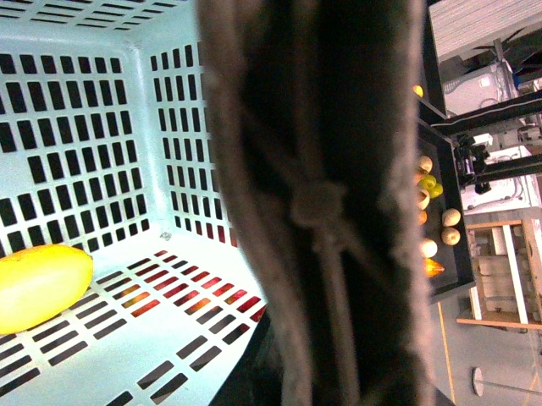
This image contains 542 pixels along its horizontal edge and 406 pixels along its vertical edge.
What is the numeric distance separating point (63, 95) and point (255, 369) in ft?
0.928

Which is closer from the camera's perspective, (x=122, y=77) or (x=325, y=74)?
(x=325, y=74)

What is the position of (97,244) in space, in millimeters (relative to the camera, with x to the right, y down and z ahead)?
(-160, 34, 311)

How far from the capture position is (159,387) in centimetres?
20.9

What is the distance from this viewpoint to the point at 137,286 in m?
0.297

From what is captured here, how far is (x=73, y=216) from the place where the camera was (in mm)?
291

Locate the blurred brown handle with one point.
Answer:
(312, 204)

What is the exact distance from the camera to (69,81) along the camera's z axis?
0.883ft

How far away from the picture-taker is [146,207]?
348 millimetres

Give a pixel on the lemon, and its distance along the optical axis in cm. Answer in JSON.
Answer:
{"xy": [38, 287], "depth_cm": 24.5}

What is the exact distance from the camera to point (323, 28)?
6.7 centimetres

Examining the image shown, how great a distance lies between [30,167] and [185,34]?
0.158 m

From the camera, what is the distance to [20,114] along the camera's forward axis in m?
0.248

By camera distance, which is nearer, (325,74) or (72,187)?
(325,74)

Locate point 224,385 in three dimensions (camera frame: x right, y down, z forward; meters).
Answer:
(-0.010, 0.038, 0.071)

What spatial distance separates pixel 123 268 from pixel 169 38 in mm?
211

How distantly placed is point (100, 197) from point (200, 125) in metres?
0.116

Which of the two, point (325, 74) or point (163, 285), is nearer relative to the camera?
point (325, 74)

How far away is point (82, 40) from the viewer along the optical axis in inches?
10.68
